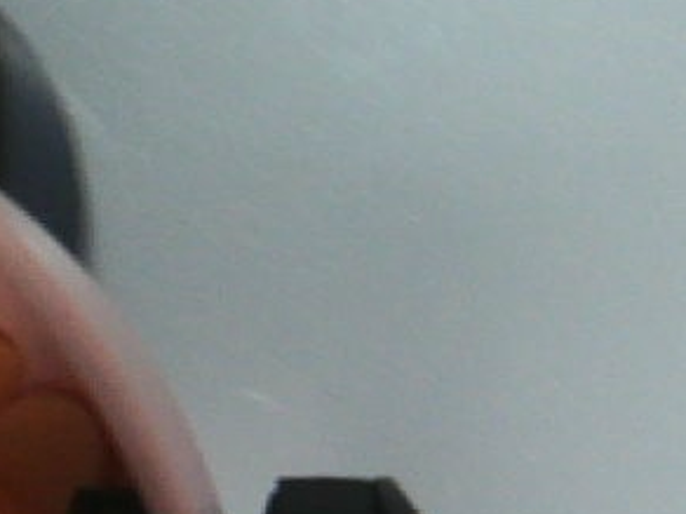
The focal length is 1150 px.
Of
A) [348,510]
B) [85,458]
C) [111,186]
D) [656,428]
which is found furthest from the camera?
[111,186]

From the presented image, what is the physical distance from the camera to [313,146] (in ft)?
1.001

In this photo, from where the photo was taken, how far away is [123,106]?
31.0 cm

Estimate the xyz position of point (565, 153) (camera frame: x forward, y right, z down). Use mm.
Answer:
(301, 55, -26)

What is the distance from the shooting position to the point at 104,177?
30.7 cm

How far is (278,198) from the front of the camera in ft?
0.993

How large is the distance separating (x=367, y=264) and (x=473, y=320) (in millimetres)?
30

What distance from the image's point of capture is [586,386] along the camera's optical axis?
28.7 cm

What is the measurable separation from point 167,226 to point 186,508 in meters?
0.197

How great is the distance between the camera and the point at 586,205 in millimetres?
298

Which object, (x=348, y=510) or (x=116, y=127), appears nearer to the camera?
(x=348, y=510)

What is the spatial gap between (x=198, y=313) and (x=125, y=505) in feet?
0.609

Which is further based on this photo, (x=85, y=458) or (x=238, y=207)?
(x=238, y=207)

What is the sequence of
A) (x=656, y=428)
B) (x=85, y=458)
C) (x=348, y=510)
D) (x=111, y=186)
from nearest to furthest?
(x=348, y=510)
(x=85, y=458)
(x=656, y=428)
(x=111, y=186)

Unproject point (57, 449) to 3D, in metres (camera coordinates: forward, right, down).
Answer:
(0.144, -0.036, 0.024)

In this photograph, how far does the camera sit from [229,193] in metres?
0.304

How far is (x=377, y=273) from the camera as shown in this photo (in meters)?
0.297

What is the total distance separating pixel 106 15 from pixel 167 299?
0.268ft

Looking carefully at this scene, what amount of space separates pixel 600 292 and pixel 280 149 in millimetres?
88

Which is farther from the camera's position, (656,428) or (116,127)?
(116,127)

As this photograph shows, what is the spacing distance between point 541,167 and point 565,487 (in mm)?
79

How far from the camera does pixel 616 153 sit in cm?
30.1

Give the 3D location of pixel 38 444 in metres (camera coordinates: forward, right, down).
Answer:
(0.145, -0.039, 0.024)
